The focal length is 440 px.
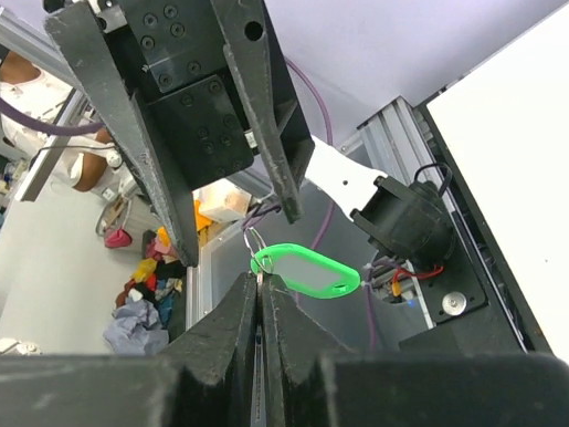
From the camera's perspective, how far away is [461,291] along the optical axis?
1.731 ft

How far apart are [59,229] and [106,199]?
15.74 inches

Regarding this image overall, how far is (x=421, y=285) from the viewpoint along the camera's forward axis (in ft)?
1.86

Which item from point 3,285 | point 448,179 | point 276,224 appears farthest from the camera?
point 3,285

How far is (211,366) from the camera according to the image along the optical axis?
0.232 feet

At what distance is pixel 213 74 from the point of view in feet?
0.66

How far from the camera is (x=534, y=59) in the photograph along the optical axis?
607 millimetres

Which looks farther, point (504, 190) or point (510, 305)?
point (504, 190)

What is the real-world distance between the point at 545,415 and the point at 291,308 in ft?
0.26

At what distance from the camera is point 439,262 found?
555 millimetres

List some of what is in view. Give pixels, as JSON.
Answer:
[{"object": "keyring", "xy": [257, 241]}]

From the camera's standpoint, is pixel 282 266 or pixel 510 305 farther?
pixel 510 305

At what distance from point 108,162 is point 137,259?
58.31 inches

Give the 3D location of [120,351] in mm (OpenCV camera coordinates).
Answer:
(-855, 719, 2211)

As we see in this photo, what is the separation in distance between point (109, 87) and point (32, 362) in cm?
16.7

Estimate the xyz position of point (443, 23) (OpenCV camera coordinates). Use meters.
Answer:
(0.234, -0.279, 0.655)

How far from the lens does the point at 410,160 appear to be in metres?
0.68

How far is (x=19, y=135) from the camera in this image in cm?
124.6
